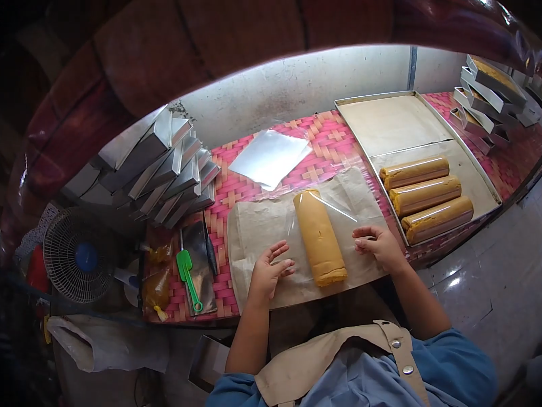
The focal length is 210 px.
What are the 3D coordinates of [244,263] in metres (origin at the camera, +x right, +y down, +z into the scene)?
(-0.067, 0.149, 0.504)

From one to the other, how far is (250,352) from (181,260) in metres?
0.350

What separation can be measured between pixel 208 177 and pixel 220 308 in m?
0.403

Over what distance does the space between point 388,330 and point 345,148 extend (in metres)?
0.538

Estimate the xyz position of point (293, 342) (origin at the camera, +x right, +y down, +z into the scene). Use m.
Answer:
(0.053, 0.358, 0.448)

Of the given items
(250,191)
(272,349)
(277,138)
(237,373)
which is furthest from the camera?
(277,138)

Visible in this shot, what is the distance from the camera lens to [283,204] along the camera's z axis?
0.570 metres

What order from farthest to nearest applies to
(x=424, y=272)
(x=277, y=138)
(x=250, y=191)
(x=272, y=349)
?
(x=424, y=272)
(x=277, y=138)
(x=250, y=191)
(x=272, y=349)

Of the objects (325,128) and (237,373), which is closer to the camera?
(237,373)

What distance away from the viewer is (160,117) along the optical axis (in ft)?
1.531

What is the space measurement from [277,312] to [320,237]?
0.244m

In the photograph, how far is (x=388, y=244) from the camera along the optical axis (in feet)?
1.182

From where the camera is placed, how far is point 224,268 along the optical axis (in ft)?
1.728

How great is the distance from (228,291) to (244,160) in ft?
1.417

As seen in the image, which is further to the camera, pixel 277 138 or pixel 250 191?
pixel 277 138

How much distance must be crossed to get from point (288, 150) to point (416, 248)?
49.2 centimetres

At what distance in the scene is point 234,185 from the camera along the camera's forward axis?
0.667 meters

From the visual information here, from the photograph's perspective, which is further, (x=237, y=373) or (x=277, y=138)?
(x=277, y=138)

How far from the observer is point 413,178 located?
44.2 centimetres

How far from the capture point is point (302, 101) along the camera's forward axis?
750 millimetres

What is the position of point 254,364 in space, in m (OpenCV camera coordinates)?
(-0.037, 0.313, 0.314)

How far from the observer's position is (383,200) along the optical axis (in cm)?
51.3

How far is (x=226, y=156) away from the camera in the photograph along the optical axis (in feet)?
2.469
